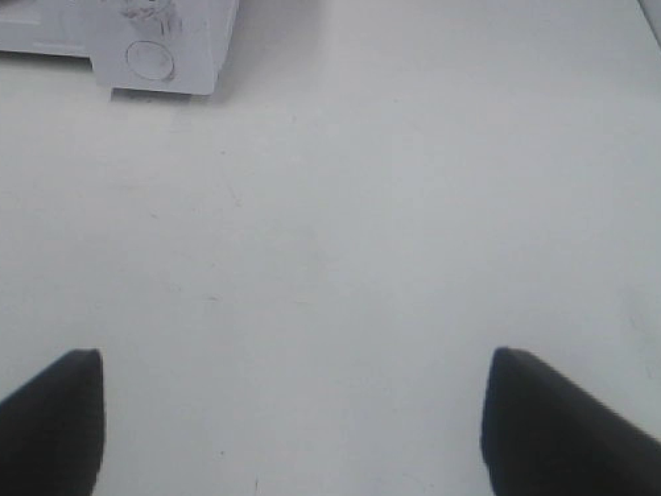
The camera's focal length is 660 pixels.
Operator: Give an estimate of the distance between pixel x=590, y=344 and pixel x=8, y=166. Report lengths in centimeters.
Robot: 41.4
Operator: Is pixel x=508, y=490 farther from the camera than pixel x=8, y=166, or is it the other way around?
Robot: pixel x=8, y=166
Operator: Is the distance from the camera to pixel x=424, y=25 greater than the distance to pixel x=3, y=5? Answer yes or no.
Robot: yes
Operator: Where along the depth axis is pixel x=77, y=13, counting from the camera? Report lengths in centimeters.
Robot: 45.1
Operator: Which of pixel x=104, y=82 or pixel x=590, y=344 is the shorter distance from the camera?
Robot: pixel x=590, y=344
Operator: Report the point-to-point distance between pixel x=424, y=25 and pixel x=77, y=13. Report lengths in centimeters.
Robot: 31.3
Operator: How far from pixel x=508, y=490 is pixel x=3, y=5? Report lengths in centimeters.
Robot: 54.7
